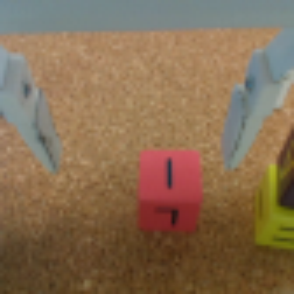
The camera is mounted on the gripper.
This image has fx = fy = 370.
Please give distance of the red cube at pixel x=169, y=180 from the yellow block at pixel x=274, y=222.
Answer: 58 mm.
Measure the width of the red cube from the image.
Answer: 32 mm.
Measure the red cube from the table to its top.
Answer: 37 mm.
